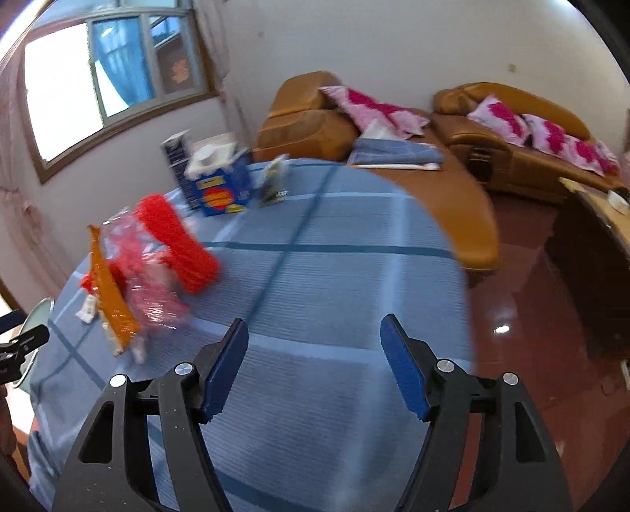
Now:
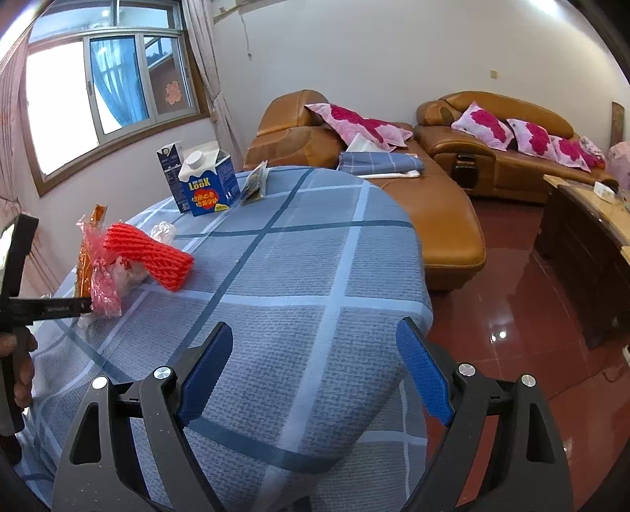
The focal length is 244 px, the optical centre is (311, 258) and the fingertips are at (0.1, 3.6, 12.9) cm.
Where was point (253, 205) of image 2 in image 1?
[273, 208]
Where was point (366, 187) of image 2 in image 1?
[400, 198]
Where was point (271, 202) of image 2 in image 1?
[293, 206]
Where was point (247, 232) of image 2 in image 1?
[271, 247]
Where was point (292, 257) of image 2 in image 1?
[328, 289]
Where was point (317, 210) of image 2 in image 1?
[349, 224]
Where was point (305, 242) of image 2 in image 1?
[342, 270]
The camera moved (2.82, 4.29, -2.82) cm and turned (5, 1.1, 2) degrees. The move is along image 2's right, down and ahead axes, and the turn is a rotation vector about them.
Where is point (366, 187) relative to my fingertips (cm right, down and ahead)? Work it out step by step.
In image 1: (400, 198)
Lens distortion: small
Without the rotation = (400, 198) rotated by (-5, -1.1, -2) degrees = (391, 218)
Disparity in y = 218 - 187 = 31 px
Pixels from centre = 218 - 258 = -40 px
Depth = (focal length * move down - pixels from centre * move ahead) / disparity = (244 * 4.29 - (-40) * (-2.82)) / 31 = (1046.76 - 112.8) / 31 = 933.96 / 31 = 30.1 cm
Right of the camera ≈ 7.1 cm
Down from the camera ≈ -9.2 cm
From the fingertips = (right, down, depth) - fingertips = (7.1, -9.2, 30.1) - (0.1, 3.6, 12.9) = (7.0, -12.8, 17.2) cm
Between the fingers? no
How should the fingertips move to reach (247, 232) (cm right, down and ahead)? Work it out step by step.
In image 1: (271, 247)
Lens distortion: small
Without the rotation = (271, 247) rotated by (-5, -1.1, -2) degrees = (266, 270)
Disparity in y = 270 - 232 = 38 px
Pixels from centre = 270 - 258 = 12 px
Depth = (focal length * move down - pixels from centre * move ahead) / disparity = (244 * 4.29 - 12 * (-2.82)) / 38 = (1046.76 - (-33.84)) / 38 = 1080.6 / 38 = 28.4 cm
Right of the camera ≈ -7.7 cm
Down from the camera ≈ -3.1 cm
From the fingertips = (right, down, depth) - fingertips = (-7.7, -3.1, 28.4) - (0.1, 3.6, 12.9) = (-7.8, -6.7, 15.5) cm
Between the fingers? no
